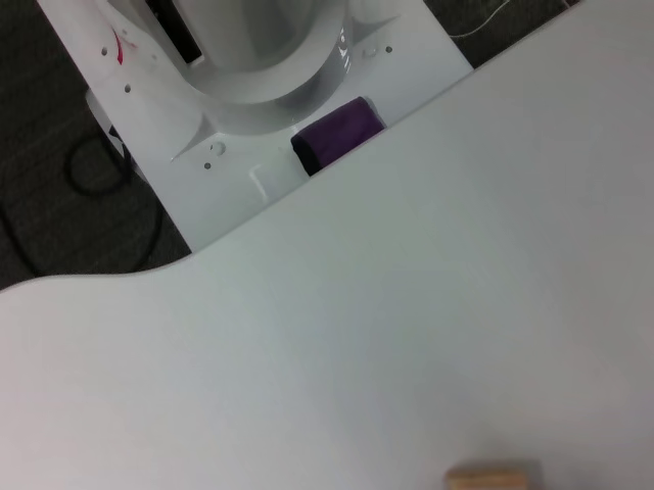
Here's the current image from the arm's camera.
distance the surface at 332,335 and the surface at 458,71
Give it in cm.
63.3

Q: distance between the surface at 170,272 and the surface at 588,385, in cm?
13.5

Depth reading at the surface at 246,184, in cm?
74.7

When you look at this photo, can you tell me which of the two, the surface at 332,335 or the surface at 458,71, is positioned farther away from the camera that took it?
surface at 458,71

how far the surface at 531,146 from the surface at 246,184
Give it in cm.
57.4

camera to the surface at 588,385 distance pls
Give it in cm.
18.7

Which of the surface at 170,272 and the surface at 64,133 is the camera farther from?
surface at 64,133

